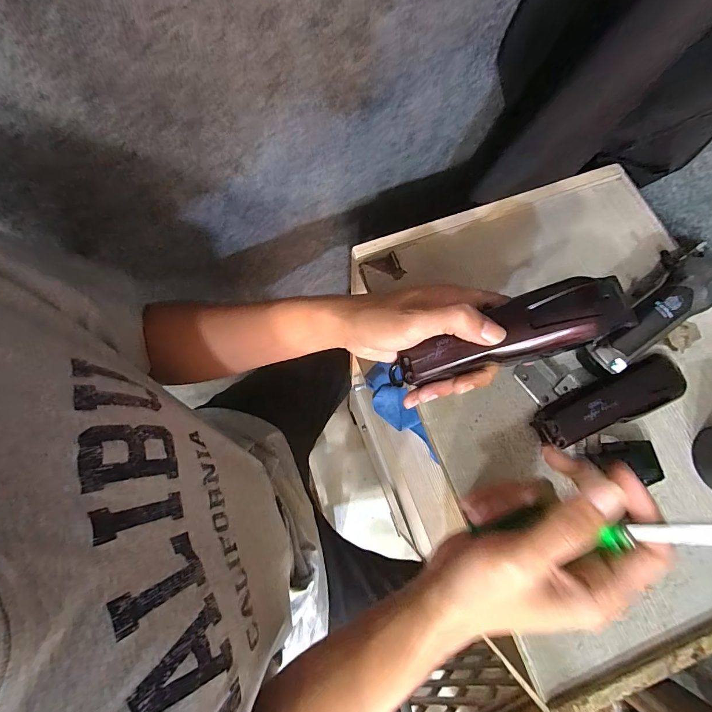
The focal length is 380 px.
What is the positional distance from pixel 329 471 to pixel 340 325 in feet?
3.22

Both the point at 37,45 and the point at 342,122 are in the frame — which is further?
the point at 342,122

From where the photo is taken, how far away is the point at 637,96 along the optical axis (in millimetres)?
267

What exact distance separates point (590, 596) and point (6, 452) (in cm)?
30.9

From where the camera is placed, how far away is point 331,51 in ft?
1.01

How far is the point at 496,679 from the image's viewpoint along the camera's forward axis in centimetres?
77.3

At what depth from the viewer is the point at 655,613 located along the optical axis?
0.29 metres

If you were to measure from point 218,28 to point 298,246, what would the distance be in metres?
0.28

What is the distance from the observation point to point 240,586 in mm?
304

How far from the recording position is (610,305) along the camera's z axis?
0.25 meters

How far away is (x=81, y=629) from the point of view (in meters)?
0.18

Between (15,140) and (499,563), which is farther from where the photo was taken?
(15,140)

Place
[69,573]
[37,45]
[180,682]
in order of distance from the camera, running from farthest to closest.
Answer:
1. [37,45]
2. [180,682]
3. [69,573]

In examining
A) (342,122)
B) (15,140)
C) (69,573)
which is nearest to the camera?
(69,573)

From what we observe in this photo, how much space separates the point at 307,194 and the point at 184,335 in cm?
21.3

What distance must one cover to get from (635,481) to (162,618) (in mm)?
270

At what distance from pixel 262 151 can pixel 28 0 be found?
183 mm

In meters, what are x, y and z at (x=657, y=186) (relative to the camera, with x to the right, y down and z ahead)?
(0.318, -0.179, 0.405)

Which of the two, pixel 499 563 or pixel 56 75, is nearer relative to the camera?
pixel 499 563

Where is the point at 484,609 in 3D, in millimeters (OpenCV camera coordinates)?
(75, 148, 224)

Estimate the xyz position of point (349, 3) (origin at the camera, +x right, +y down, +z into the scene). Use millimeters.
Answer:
(-5, -260, 282)

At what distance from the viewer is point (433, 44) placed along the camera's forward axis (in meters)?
0.34

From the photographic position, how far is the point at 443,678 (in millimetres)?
844
